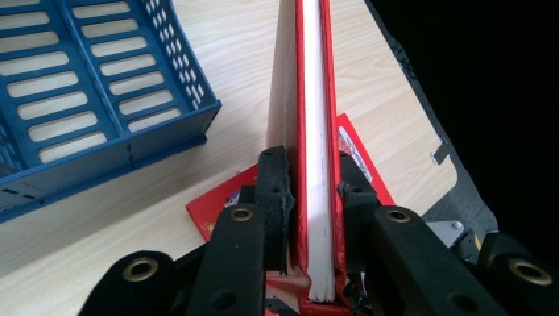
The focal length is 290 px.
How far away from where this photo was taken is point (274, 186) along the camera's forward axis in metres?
0.09

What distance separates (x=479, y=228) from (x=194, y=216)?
146.2 centimetres

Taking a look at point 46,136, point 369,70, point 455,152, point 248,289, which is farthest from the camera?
point 455,152

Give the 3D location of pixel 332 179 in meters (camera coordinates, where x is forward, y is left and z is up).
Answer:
(0.087, -0.017, -0.007)

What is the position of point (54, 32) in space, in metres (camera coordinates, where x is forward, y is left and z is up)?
(0.299, 0.236, 0.133)

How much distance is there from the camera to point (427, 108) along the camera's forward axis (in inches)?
49.19

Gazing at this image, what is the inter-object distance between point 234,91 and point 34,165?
221 mm

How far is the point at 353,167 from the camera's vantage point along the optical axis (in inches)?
3.80

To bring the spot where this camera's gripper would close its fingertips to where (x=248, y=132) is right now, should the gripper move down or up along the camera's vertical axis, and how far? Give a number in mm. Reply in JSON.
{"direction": "up", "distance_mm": 39}

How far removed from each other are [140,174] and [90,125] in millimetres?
70

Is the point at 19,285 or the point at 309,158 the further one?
the point at 19,285

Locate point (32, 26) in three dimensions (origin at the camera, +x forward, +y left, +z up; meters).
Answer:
(0.290, 0.251, 0.134)

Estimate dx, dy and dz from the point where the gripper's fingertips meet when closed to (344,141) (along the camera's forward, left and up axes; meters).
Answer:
(0.271, -0.079, 0.028)

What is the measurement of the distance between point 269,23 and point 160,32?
0.549 ft

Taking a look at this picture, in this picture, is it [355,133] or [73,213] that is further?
[355,133]

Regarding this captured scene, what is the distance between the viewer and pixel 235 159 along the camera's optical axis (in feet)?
1.15

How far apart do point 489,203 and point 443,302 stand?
4.676 feet

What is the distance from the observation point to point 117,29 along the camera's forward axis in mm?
328

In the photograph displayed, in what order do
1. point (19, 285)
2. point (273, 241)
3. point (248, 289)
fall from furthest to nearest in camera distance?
1. point (19, 285)
2. point (273, 241)
3. point (248, 289)

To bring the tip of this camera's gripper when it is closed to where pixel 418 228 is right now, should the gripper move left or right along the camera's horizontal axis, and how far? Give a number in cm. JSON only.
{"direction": "right", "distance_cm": 2.4}

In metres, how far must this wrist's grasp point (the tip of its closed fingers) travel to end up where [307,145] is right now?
0.02

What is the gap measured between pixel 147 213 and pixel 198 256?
0.26 metres

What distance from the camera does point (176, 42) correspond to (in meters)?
0.29

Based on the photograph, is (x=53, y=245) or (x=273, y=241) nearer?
(x=273, y=241)

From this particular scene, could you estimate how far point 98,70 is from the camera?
0.31m

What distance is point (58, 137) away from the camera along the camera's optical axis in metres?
0.28

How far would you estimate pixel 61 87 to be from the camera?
288 millimetres
